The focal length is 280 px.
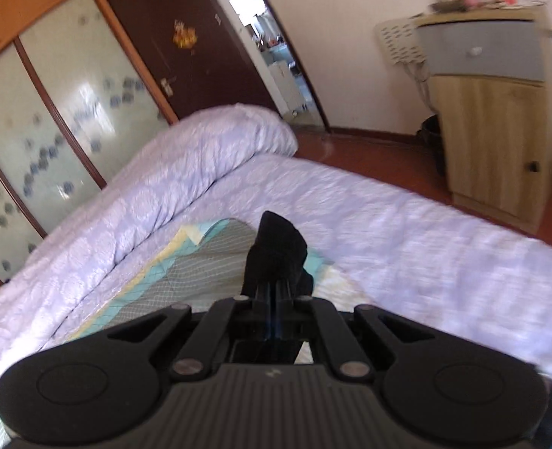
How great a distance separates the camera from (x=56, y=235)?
101.1 cm

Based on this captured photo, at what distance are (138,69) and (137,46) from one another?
197mm

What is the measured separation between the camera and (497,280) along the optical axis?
0.864 ft

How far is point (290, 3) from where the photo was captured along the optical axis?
126.2 centimetres

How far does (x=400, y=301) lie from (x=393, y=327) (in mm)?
280

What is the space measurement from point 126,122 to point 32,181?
81.7 centimetres

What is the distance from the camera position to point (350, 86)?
1426 mm

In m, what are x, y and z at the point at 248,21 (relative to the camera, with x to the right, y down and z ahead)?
(-0.239, -1.834, 2.071)

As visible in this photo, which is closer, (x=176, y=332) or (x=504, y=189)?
(x=176, y=332)

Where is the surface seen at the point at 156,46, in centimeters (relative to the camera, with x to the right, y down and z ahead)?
(-88.1, -131.8, 165.6)

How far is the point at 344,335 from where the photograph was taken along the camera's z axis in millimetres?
71

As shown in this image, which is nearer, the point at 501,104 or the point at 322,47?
the point at 501,104

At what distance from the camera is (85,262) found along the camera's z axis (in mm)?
734

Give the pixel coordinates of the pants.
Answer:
(278, 248)

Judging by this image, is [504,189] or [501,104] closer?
[501,104]

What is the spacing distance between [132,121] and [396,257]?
1854mm

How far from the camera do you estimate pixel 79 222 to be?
918 mm

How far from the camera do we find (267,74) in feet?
7.521
